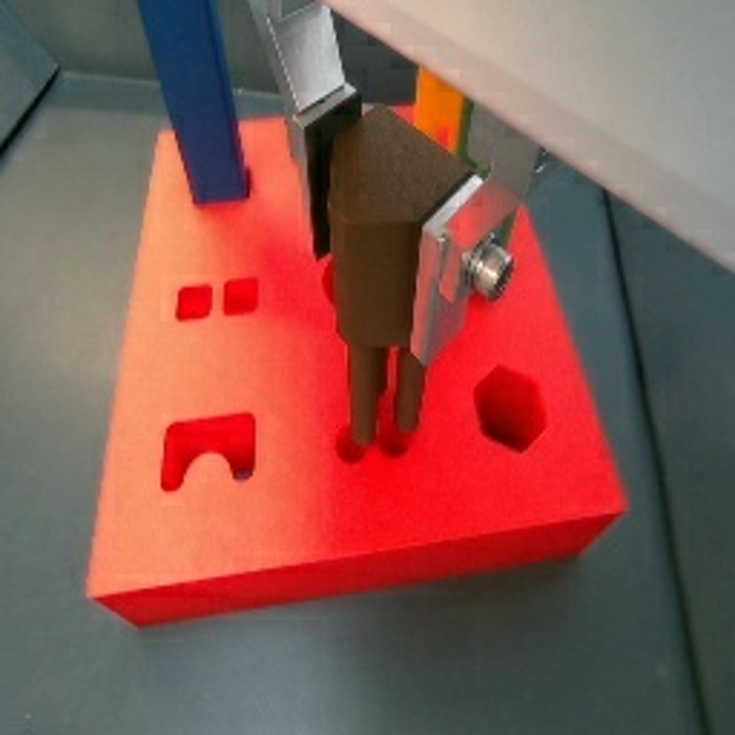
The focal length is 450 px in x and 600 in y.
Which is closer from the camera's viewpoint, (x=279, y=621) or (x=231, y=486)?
(x=231, y=486)

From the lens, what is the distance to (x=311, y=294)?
0.801 ft

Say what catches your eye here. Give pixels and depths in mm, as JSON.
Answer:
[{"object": "red board", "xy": [291, 503], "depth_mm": 195}]

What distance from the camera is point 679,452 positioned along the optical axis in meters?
0.246

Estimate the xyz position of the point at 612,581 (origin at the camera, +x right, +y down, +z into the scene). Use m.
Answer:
(0.131, 0.083, 0.230)

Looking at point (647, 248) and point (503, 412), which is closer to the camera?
point (503, 412)

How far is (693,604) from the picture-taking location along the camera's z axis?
21.8cm

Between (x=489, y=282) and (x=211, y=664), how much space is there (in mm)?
191

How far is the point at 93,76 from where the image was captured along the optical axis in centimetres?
41.6

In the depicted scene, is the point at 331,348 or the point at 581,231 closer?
the point at 331,348

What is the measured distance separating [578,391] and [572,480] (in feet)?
0.122

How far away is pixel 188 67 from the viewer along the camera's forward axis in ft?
0.722

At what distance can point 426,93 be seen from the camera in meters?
0.255

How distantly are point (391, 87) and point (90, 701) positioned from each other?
0.381 metres

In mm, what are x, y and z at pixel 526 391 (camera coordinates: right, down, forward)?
(85, 9, 228)

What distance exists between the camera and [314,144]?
0.460 feet

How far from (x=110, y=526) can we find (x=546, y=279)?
0.777 feet

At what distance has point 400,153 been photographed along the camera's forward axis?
0.447 feet
